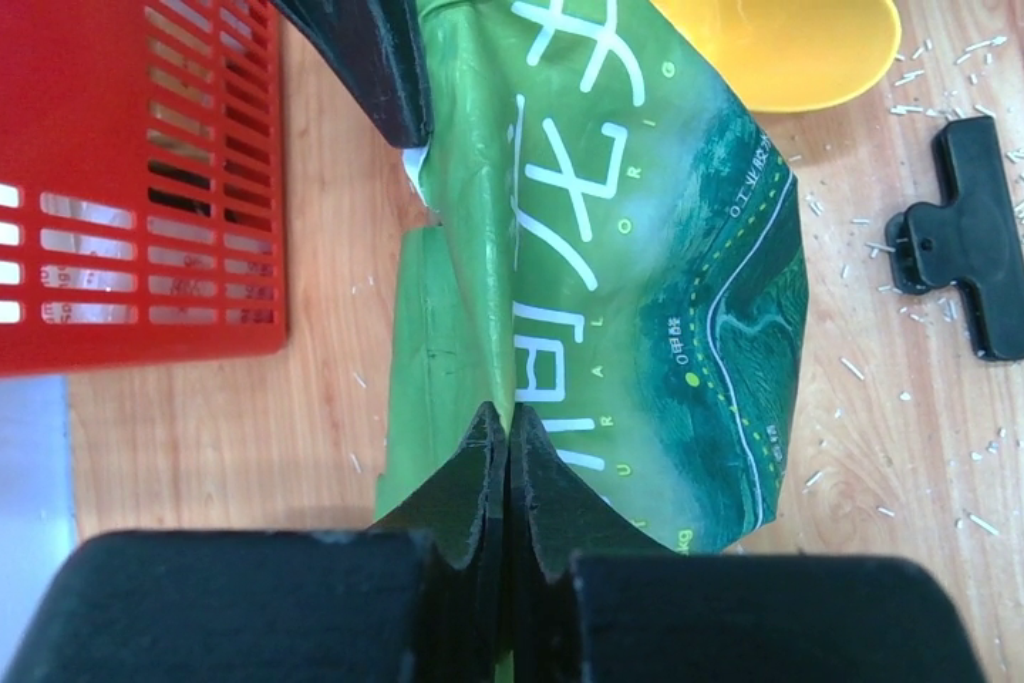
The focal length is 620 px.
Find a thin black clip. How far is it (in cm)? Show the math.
Position in the image: (957, 245)
Opposite edges: (933, 148), (978, 355)
Size in the image = √((978 - 933)² + (355 - 148)²) = 212 px
Real size ≈ 9.0 cm
Depth = focal length · real size / size in the image = 620 · 9.0 / 212 = 26.3 cm
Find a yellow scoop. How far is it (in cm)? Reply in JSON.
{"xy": [798, 53], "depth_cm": 24.8}
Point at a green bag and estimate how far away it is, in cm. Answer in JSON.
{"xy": [606, 290], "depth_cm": 16.5}
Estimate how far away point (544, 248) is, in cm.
15.4
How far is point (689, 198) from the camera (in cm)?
16.7
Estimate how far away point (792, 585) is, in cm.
3.2
